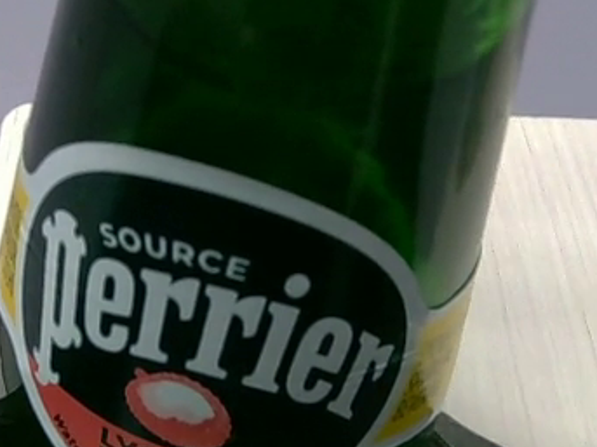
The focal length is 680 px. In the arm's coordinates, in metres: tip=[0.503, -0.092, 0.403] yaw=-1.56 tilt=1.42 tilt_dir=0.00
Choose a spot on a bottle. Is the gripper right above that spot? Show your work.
Bottle: at (241, 251)
Where the gripper would land: (208, 388)
Gap right in the picture ≈ 0.000 m
Gap up in the picture ≈ -0.015 m, ignoring height (the point only appears above the landing spot because of the viewpoint)
Picture right, in the arm's axes = (cos(yaw), sin(yaw)) = (cos(-1.56), sin(-1.56)) = (0.011, -1.000)
Picture up, in the arm's axes = (-sin(yaw), cos(yaw)) = (1.000, 0.011)
Move = gap right * picture right + gap up * picture up = 0.000 * (0.011, -1.000) + (-0.015) * (1.000, 0.011) = (-0.015, 0.000) m
Target = tip + move = (0.503, -0.092) + (-0.015, 0.000) = (0.488, -0.092) m
Distance to move = sqrt((-0.015)^2 + 0.000^2) = 0.015 m
Lined up (within 0.02 m)? 0.015 < 0.02, so yes
